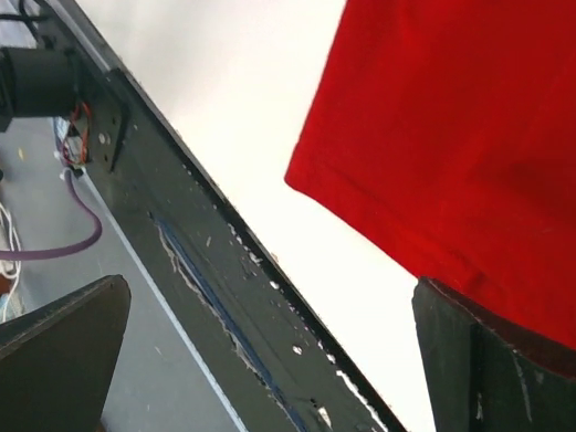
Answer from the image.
**how far away is pixel [156, 262] from the camera in this shot
Answer in m. Format: JSON**
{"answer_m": 0.409}

**Judging from the image, how far is pixel [402, 272] from pixel [167, 115]? Answer in m. Format: JSON**
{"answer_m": 0.226}

**Pixel [362, 37] — depth? Answer in m. Format: JSON**
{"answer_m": 0.220}

**Which of these is closer to the viewer: pixel [37, 185] or pixel [223, 183]? Format: JSON**
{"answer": "pixel [223, 183]"}

**Tell me whether pixel [167, 115] is closer to the camera than pixel [59, 276]. Format: JSON**
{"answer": true}

